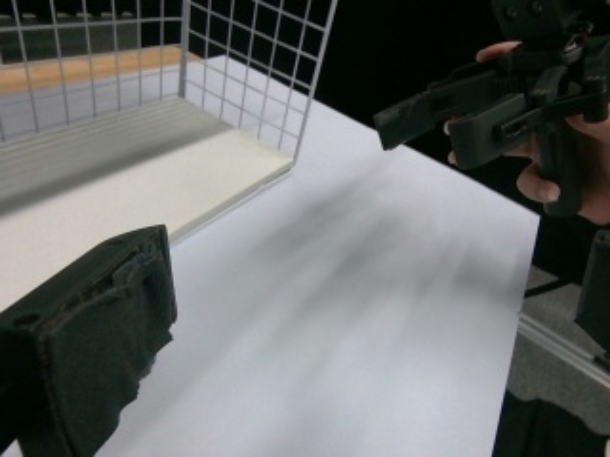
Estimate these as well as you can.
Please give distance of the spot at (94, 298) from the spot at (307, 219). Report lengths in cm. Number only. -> 30.9
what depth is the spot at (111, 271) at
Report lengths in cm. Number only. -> 7.0
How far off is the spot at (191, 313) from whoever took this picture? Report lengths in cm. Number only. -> 26.8
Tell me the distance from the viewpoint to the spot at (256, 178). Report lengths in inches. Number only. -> 14.9
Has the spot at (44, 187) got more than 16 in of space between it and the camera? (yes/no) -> no
